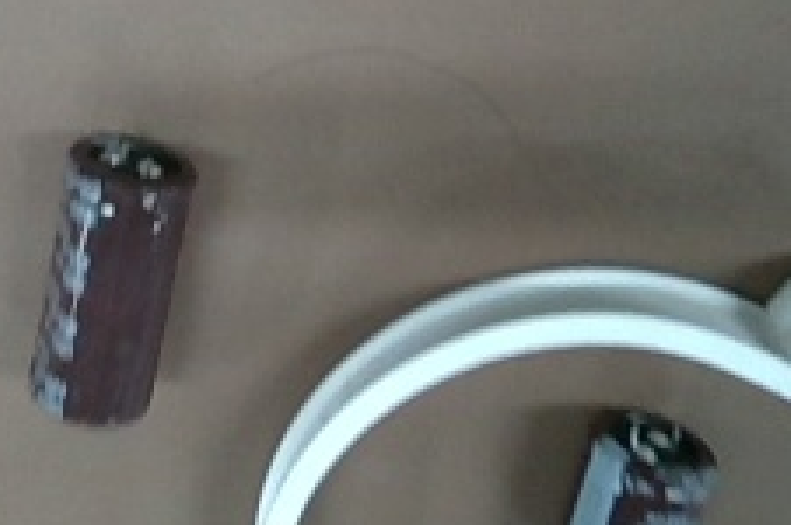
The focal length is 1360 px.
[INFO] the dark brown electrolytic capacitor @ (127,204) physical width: 3 cm
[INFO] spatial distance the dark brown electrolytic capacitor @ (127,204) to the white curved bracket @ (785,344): 15 cm
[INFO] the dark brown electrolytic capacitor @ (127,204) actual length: 7 cm
